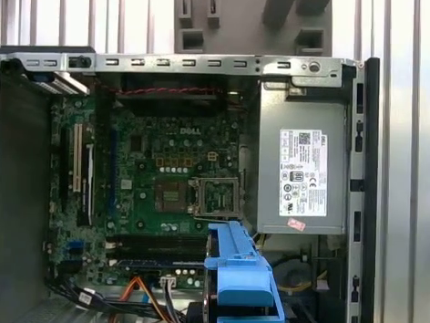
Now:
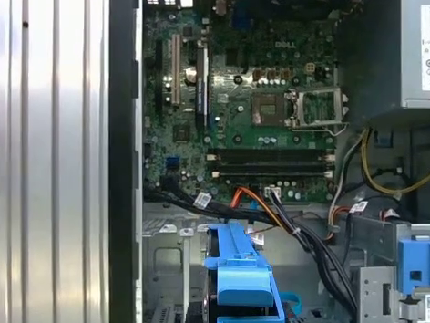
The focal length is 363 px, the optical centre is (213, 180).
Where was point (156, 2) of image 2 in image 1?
[58, 92]
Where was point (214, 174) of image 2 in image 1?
[111, 263]
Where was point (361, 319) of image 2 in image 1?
out of view
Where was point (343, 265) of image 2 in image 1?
out of view
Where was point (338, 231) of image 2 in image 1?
out of view
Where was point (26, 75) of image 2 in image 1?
out of view
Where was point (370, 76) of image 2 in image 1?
[251, 181]
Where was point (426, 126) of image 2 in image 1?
hidden
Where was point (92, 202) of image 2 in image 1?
hidden
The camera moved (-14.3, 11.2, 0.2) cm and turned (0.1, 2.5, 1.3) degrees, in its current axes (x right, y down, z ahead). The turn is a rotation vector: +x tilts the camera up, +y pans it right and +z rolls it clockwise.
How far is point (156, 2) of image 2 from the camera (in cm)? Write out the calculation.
Match in image 1: (58, 92)
Lens distortion: small
Corrected for the turn = (58, 92) rotated by (-0.1, -2.5, -1.3) degrees = (37, 95)
Disparity in x = 37 - 156 = -119 px
Pixels from centre = 37 - 213 = -176 px
Depth = (focal length × move right - pixels from centre × move ahead) / disparity = (363 × (-14.3) - (-176) × 0.2) / (-119) = (-5190.9 - (-35.2)) / (-119) = -5155.7 / (-119) = 43.3 cm
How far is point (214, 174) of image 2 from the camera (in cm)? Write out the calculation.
Match in image 1: (111, 263)
Lens distortion: small
Corrected for the turn = (111, 263) rotated by (-0.1, -2.5, -1.3) degrees = (96, 267)
Disparity in x = 96 - 214 = -118 px
Pixels from centre = 96 - 213 = -117 px
Depth = (focal length × move right - pixels from centre × move ahead) / disparity = (363 × (-14.3) - (-117) × 0.2) / (-118) = (-5190.9 - (-23.4)) / (-118) = -5167.5 / (-118) = 43.8 cm
